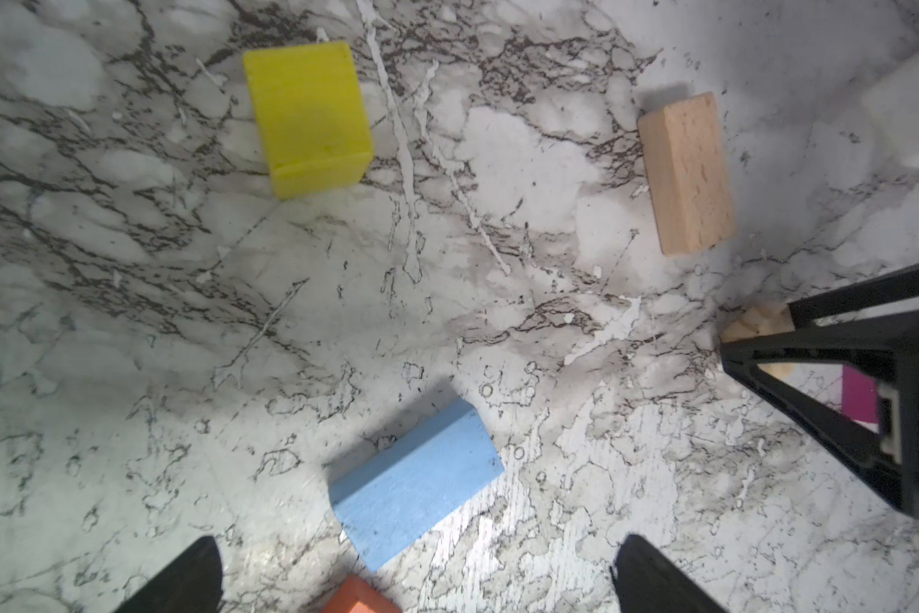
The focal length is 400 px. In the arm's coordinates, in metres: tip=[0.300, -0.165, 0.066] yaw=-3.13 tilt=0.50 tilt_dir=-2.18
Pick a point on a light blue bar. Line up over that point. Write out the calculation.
Light blue bar: pixel (415, 481)
Spot straight below the gripper: (369, 480)
Gap right in the image ~ 0.016 m
Gap up in the image ~ -0.002 m
Image right, in the arm's axes = (cos(yaw), sin(yaw)) = (cos(-3.13), sin(-3.13)) = (-1.000, -0.012)
Image up, in the arm's axes = (-sin(yaw), cos(yaw)) = (0.012, -1.000)
Move = gap right * image right + gap up * image up = 0.016 * (-1.000, -0.012) + (-0.002) * (0.012, -1.000) = (-0.016, 0.002) m
Target = tip + move = (0.300, -0.165) + (-0.016, 0.002) = (0.284, -0.163) m
Distance to move = sqrt((-0.016)**2 + 0.002**2) = 0.016 m
Lined up already (within 0.02 m)? 0.016 < 0.02, so yes
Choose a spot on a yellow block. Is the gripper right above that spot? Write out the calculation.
Yellow block: pixel (310, 118)
Spot straight below the gripper: (369, 480)
Gap right in the image ~ -0.020 m
Gap up in the image ~ 0.104 m
Image right, in the arm's axes = (cos(yaw), sin(yaw)) = (cos(-3.13), sin(-3.13)) = (-1.000, -0.012)
Image up, in the arm's axes = (-sin(yaw), cos(yaw)) = (0.012, -1.000)
Move = gap right * image right + gap up * image up = -0.020 * (-1.000, -0.012) + 0.104 * (0.012, -1.000) = (0.021, -0.104) m
Target = tip + move = (0.300, -0.165) + (0.021, -0.104) = (0.321, -0.269) m
Distance to move = sqrt(0.021**2 + (-0.104)**2) = 0.106 m
Lined up (within 0.02 m)? 0.106 >= 0.02, so no
